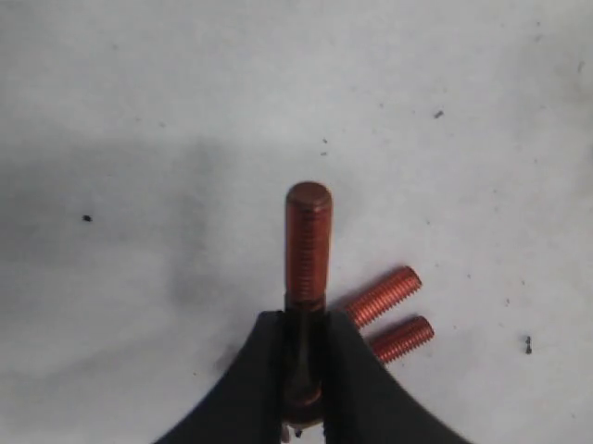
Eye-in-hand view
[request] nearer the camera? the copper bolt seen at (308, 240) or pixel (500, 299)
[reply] copper bolt seen at (308, 240)
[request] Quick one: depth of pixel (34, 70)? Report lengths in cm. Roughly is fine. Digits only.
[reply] 11
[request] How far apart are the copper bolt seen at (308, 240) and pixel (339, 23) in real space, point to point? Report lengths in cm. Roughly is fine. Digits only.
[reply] 6
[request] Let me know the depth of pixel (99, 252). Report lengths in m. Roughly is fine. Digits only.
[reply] 0.13
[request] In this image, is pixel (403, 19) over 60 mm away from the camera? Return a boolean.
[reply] True
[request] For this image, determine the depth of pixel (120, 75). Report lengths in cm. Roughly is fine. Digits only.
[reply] 11
